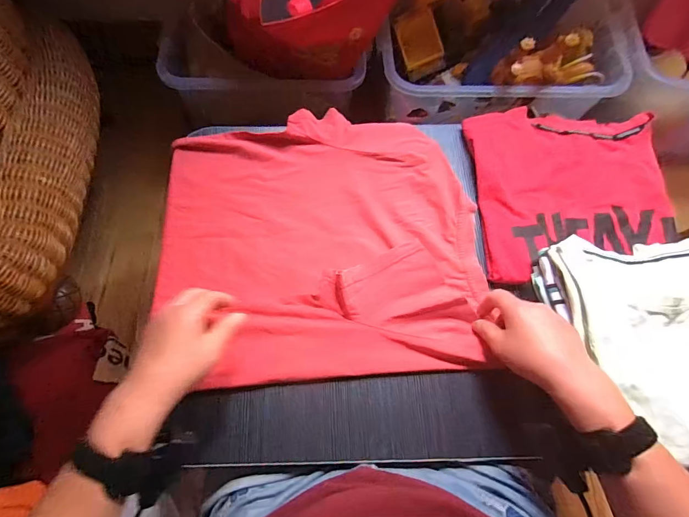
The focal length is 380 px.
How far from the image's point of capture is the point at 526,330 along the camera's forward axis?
42.0 cm

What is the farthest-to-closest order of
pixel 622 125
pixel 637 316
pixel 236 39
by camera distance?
pixel 236 39, pixel 622 125, pixel 637 316

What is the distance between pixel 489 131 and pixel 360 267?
0.988ft

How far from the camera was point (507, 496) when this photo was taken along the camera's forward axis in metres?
0.43

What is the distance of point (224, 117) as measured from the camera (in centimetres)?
83.2

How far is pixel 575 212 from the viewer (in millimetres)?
568

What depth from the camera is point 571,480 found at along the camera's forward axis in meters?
0.40

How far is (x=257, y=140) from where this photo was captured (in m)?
0.57

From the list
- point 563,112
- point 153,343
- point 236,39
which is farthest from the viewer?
point 563,112

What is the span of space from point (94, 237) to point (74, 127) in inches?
11.86

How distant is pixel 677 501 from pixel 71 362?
0.88 m

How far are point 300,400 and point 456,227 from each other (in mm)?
320

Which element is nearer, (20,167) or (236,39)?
(20,167)

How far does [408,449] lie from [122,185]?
84.2 cm

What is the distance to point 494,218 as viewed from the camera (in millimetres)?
552

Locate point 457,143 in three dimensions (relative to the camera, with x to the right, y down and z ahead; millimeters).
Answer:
(177, -183, 617)

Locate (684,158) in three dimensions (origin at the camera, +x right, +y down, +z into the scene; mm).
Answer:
(873, -259, 1054)

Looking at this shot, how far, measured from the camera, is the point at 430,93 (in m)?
0.82

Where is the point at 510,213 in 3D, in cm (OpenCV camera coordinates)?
(23.2, -6.4, 55.5)

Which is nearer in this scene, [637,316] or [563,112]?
[637,316]

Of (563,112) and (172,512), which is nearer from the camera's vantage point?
(172,512)

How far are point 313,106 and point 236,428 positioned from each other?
68.8cm

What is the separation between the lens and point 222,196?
541 millimetres
